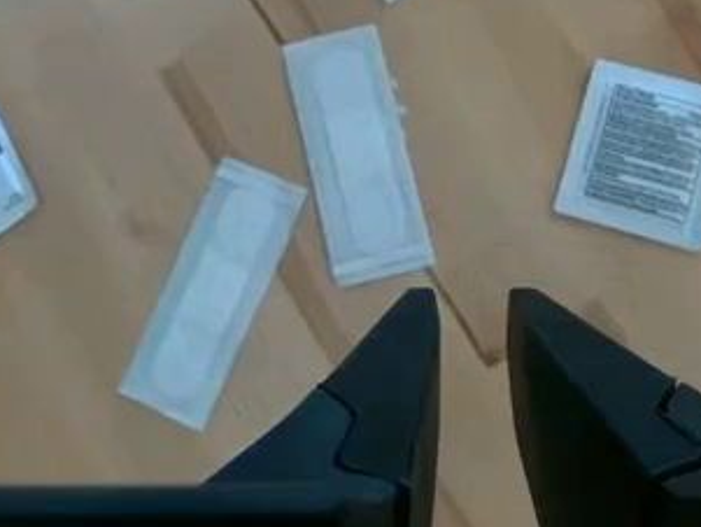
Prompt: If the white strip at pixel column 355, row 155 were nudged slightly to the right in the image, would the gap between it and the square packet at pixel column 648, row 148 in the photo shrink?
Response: Yes

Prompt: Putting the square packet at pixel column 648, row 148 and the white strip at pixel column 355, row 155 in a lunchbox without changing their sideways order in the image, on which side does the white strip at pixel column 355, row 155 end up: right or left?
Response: Left

